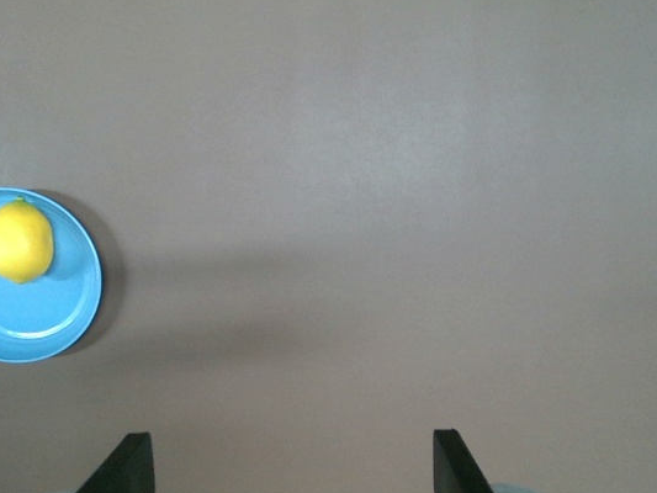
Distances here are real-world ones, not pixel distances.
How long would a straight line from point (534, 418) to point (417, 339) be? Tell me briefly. 7.3 inches
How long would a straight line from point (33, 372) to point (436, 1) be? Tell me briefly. 25.2 inches
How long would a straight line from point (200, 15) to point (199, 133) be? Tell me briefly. 5.0 inches
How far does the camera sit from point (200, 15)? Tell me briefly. Depth: 20.9 inches.
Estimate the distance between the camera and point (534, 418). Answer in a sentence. Its depth is about 23.4 inches.
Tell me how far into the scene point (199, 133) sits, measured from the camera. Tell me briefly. 21.4 inches or so.
